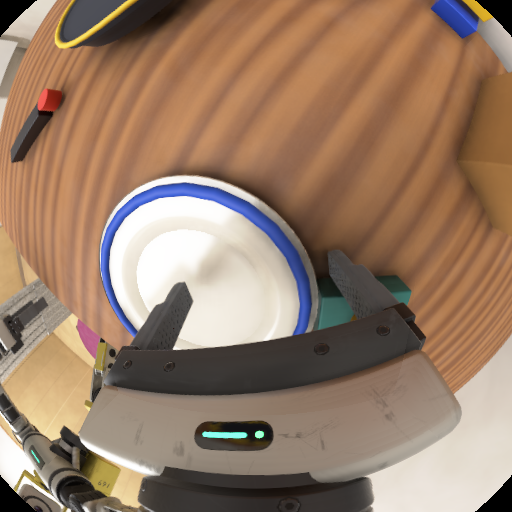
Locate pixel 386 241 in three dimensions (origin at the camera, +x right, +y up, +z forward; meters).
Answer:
(0.109, 0.012, 0.146)

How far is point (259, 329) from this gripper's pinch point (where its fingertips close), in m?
0.06

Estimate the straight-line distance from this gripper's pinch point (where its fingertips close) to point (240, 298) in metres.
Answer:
0.04

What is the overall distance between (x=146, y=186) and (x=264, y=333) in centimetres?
16.3

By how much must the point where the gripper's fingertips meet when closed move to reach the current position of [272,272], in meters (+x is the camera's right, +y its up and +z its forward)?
(0.012, 0.005, -0.001)

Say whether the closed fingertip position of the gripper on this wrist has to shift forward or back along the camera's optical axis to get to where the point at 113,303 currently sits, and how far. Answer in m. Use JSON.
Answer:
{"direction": "forward", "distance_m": 0.028}

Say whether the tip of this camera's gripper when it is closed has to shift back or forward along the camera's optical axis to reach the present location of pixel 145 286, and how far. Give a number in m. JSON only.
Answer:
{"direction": "forward", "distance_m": 0.033}

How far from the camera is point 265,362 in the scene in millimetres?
54

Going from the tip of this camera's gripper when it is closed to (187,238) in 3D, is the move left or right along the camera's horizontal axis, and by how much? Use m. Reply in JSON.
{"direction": "left", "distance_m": 0.056}

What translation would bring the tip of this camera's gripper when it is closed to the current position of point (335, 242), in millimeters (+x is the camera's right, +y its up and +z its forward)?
(62, 28, 0)

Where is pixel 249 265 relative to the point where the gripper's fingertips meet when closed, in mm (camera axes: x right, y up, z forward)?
(-6, 10, 10)

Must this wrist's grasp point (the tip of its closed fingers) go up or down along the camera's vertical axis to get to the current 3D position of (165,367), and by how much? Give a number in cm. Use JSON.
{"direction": "down", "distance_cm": 2.1}

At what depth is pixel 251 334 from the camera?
191mm

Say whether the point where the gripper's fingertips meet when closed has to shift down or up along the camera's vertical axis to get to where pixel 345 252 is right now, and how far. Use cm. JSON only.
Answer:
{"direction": "up", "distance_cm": 2.0}

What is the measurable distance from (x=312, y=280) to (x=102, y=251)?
0.619 feet

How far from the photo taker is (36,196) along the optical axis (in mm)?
166

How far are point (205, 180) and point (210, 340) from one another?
162 millimetres

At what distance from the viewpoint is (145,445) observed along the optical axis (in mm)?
30

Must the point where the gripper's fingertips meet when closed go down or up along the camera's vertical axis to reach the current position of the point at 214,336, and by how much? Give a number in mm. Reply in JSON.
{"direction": "down", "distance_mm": 68}

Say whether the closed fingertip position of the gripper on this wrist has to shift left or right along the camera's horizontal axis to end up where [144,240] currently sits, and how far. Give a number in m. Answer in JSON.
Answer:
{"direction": "left", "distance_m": 0.099}
